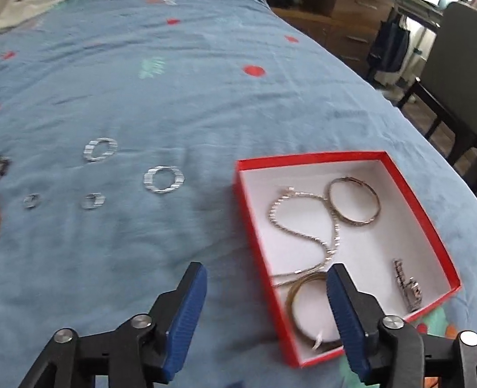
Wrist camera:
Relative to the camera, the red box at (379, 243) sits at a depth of 28.0 centimeters.
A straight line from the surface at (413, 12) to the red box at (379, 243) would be 145.1 centimeters long.
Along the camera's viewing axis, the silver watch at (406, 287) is 24.4 centimeters out.
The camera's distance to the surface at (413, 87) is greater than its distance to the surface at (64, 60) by 48.5 centimeters.
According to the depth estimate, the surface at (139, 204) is 27.2 centimeters from the camera.
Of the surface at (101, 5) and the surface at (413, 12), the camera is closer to the surface at (101, 5).
